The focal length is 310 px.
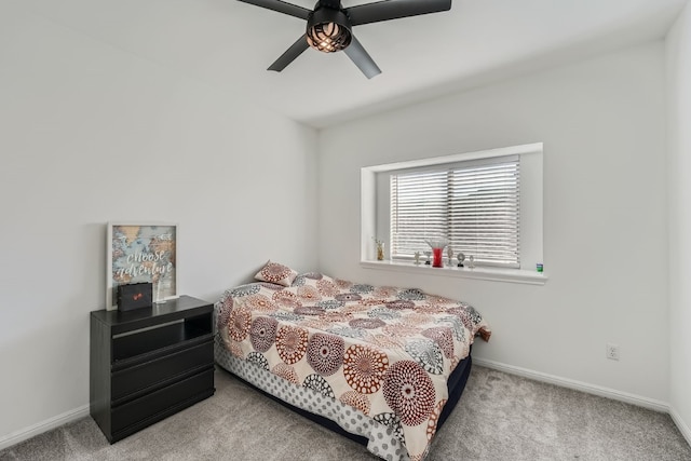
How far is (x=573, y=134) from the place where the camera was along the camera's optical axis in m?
2.39

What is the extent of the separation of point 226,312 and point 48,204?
4.53 ft

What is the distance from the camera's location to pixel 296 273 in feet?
10.8

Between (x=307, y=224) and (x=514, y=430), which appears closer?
(x=514, y=430)

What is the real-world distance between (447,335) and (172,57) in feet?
9.45

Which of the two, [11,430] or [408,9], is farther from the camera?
[11,430]

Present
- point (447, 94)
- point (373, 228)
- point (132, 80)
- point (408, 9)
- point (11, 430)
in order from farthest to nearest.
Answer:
point (373, 228), point (447, 94), point (132, 80), point (11, 430), point (408, 9)

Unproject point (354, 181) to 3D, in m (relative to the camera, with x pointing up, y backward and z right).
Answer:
(0.58, -3.64, 0.11)

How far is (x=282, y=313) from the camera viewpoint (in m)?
2.47

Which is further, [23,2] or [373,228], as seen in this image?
[373,228]

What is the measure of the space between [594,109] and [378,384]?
2522mm

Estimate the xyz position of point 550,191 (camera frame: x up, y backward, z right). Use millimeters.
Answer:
(316, -2494, 1662)

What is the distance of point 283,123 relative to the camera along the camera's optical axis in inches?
138

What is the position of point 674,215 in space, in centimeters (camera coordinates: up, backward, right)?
(10, -199, 213)

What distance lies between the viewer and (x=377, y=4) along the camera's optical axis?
1507 millimetres

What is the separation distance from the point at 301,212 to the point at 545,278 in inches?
102

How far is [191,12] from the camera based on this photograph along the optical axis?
1.87 m

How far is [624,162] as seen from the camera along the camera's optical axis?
7.26 ft

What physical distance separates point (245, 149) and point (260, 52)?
1045 mm

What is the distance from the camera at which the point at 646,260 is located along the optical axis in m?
2.15

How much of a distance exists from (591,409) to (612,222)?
132 cm

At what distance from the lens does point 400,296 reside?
303cm

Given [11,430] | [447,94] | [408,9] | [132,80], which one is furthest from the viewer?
[447,94]
